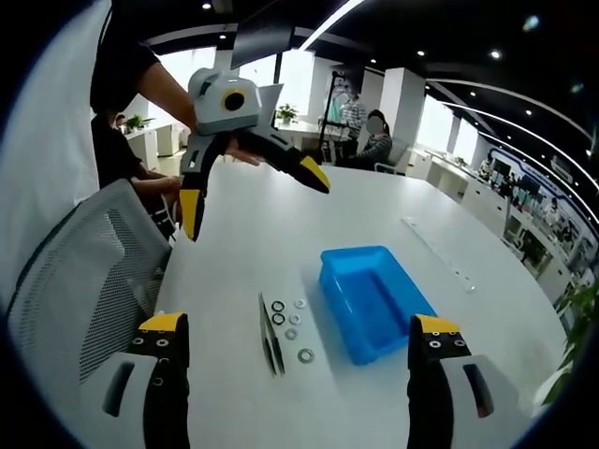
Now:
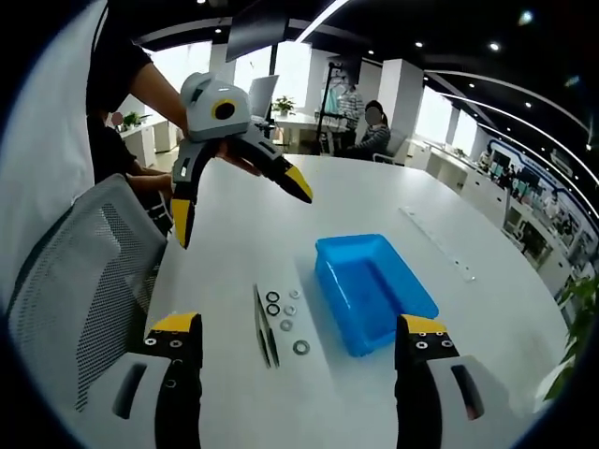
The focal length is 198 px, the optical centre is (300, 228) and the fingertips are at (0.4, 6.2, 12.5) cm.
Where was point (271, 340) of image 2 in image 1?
[276, 348]
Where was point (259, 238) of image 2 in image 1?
[264, 248]
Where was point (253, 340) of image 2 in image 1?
[258, 348]
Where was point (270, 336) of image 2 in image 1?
[276, 344]
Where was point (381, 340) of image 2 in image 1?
[385, 348]
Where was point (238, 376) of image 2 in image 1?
[243, 383]
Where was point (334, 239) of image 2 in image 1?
[339, 251]
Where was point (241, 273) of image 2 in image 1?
[244, 282]
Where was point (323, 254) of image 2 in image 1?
[328, 266]
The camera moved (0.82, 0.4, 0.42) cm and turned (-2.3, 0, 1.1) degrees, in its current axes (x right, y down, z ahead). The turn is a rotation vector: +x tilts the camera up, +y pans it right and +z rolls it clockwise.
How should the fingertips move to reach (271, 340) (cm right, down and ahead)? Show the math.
Match in image 1: (276, 348)
Lens distortion: too large to triangulate
Estimated depth ≈ 20.1 cm
Right of the camera ≈ -3.4 cm
Down from the camera ≈ 13.0 cm
Offset = (right, down, depth) − fingertips = (-3.4, 13.0, 20.1) − (0.4, 6.2, 12.5) = (-3.8, 6.8, 7.6) cm
If I closed now, would that point be between the fingertips? no
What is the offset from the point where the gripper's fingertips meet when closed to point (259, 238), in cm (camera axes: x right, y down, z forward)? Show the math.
Match in image 1: (264, 248)
Lens distortion: small
With the camera's turn undone = (264, 248) rotated by (2.3, 0, -1.1) degrees = (264, 241)
Shift in x = 264 − 259 = 5 px, too small to triangulate
Estimated depth ≈ 34.6 cm
Right of the camera ≈ -7.2 cm
Down from the camera ≈ 1.9 cm
Offset = (right, down, depth) − fingertips = (-7.2, 1.9, 34.6) − (0.4, 6.2, 12.5) = (-7.6, -4.3, 22.1) cm
If I closed now, would that point be between the fingertips? no
